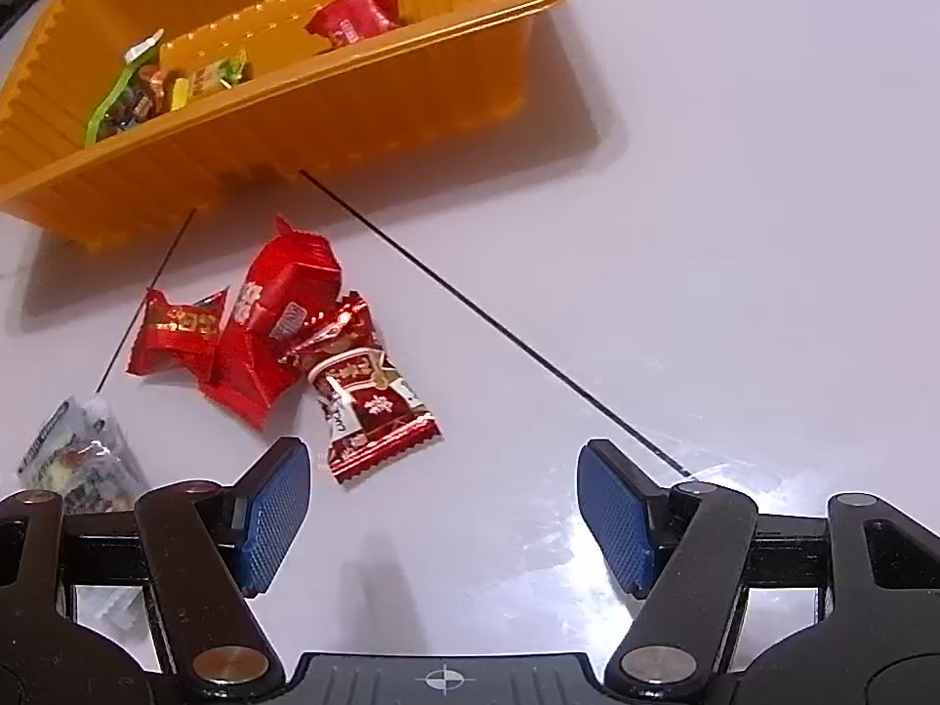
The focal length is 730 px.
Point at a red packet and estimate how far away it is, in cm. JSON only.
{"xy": [296, 275], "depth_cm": 22.7}
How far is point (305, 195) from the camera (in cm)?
29.8
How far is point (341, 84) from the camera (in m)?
0.251
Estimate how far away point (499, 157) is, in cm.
27.7
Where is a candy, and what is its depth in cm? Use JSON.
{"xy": [377, 416], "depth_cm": 21.6}
